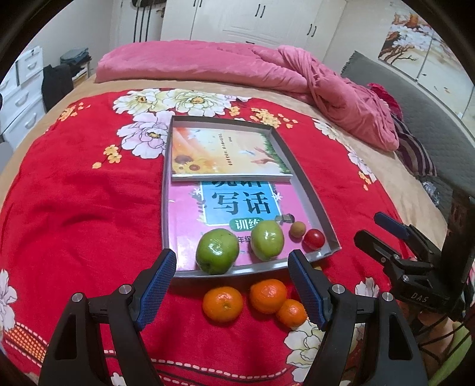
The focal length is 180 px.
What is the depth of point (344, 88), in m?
0.504
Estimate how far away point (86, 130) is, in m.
0.268
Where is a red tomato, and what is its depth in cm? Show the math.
Position in the image: (314, 238)
Edge pixels: (307, 247), (321, 231)
Size in pixels = sqrt((321 - 307)**2 + (247 - 231)**2) = 21 px
Actual size ~ 2.8 cm
Distance = focal length * actual size / size in pixels = 180 * 2.8 / 21 = 24.0 cm
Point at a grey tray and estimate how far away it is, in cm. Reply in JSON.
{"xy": [315, 205], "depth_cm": 27.6}
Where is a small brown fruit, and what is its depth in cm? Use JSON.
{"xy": [297, 229], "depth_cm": 24.0}
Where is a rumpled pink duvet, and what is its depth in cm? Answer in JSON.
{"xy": [267, 68], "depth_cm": 61.2}
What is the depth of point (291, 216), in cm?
27.4
